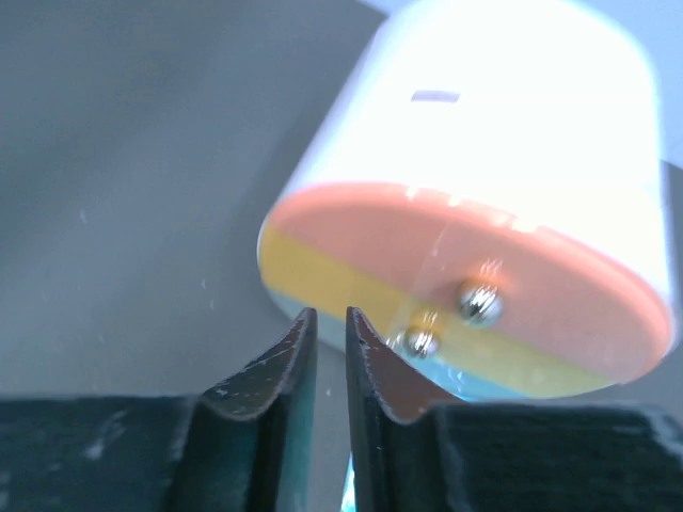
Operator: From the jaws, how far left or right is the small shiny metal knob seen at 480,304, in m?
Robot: I'd say 0.065 m to the right.
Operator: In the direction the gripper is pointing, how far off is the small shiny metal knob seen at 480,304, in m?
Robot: I'd say 0.022 m.
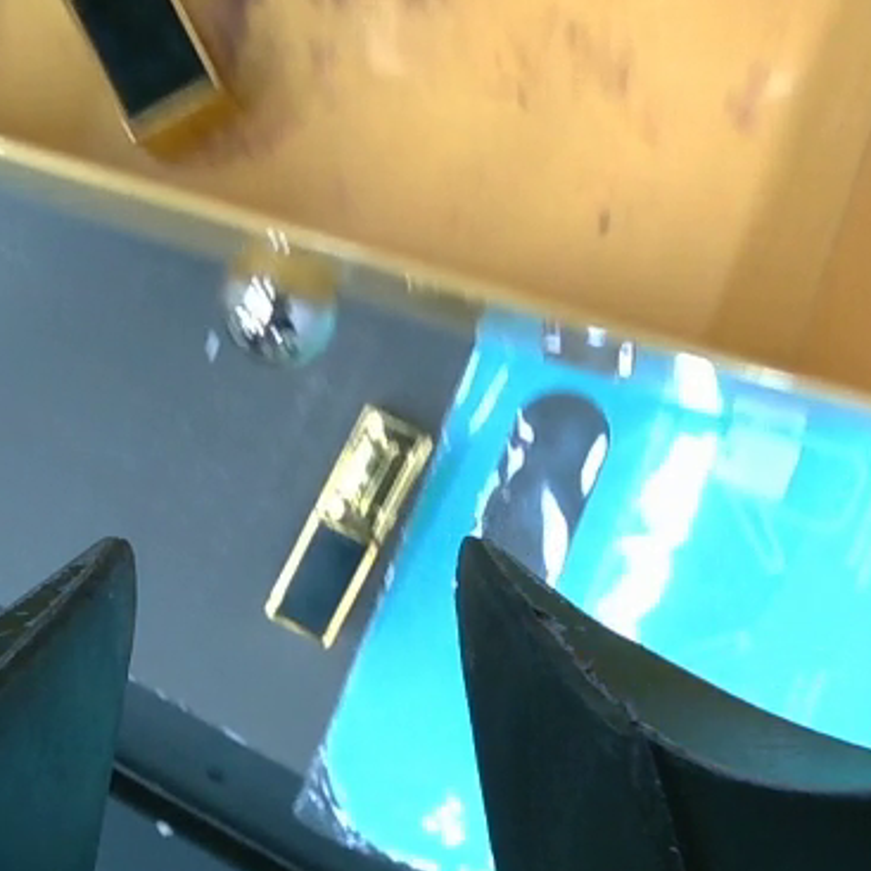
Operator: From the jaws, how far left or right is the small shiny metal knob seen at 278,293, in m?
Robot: I'd say 0.003 m to the left.
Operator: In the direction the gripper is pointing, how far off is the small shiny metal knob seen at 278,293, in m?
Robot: I'd say 0.050 m.
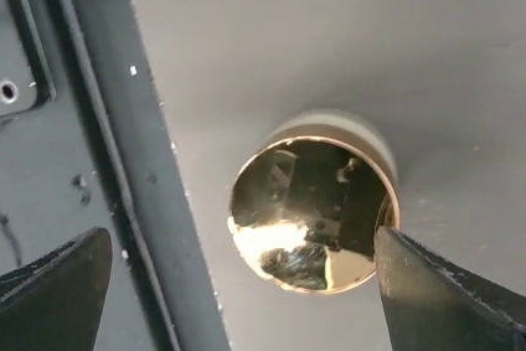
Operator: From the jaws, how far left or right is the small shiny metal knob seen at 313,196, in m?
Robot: I'd say 0.022 m to the right.
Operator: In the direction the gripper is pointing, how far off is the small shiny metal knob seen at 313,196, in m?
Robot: I'd say 0.013 m.
